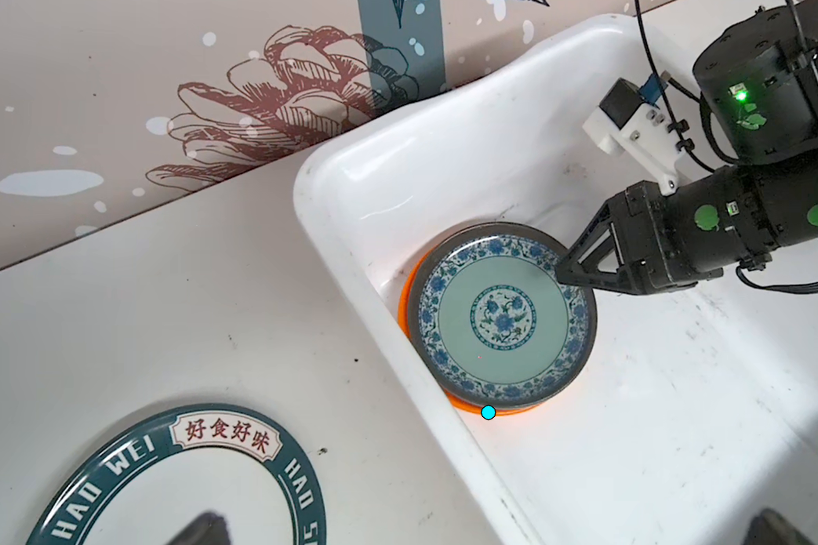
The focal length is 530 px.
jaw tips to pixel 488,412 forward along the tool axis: 23 centimetres
